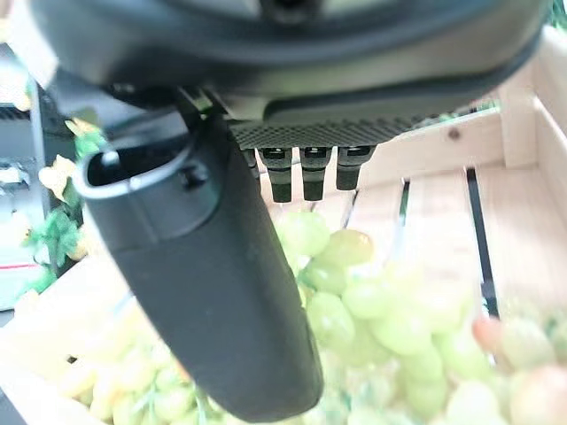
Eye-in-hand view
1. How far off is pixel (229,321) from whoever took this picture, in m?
That's 0.063 meters.
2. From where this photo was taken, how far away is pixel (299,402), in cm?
Its depth is about 8.3 centimeters.
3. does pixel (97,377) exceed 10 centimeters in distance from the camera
Yes.
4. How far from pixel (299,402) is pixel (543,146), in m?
Roughly 0.282 meters in a straight line.
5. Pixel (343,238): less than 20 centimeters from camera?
Yes.
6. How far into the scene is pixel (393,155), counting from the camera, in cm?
29.8 centimeters from the camera.
